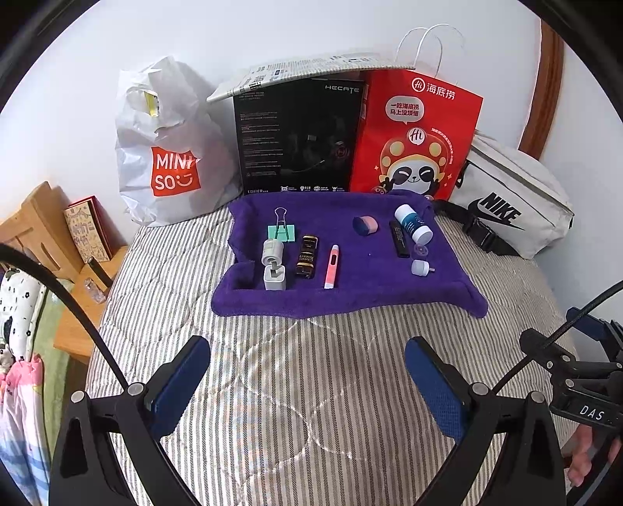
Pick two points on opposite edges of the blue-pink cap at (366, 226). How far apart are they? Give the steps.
Actual span ~ 4.3 cm
Opposite edges: (352, 226), (378, 226)
Apparent span = 378 - 352 = 26 px
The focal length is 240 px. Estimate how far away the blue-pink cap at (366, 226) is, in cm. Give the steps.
Depth = focal length * actual span / apparent span = 240 * 4.3 / 26 = 39.7 cm
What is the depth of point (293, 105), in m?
0.314
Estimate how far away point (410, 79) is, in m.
0.263
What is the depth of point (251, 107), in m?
0.308
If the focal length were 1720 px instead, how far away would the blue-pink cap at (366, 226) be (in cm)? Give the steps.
Depth = focal length * actual span / apparent span = 1720 * 4.3 / 26 = 284.5 cm
